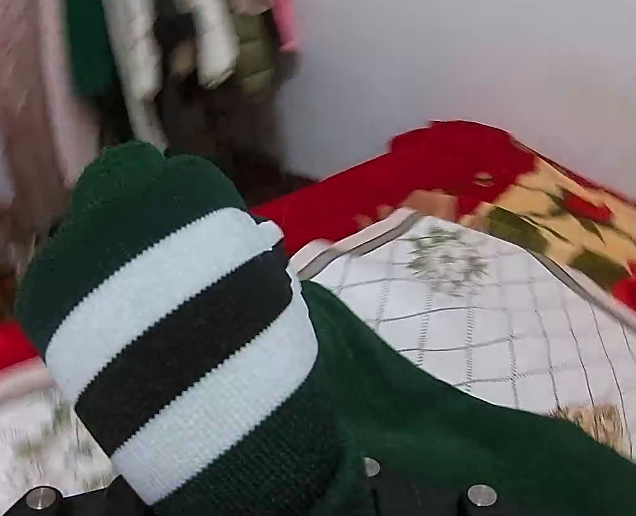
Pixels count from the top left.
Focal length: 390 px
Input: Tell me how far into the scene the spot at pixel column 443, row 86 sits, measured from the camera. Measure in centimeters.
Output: The spot at pixel column 443, row 86 sits about 119.2 centimeters away.
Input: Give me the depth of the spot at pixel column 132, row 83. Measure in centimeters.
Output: It's 107.2 centimeters away.
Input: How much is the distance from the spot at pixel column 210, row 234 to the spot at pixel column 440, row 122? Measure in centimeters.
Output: ~132.5 centimeters
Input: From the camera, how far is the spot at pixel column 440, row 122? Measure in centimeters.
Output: 122.4 centimeters from the camera.
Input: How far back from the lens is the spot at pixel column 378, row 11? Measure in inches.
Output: About 47.2 inches.
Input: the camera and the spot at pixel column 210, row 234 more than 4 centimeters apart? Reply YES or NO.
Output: YES
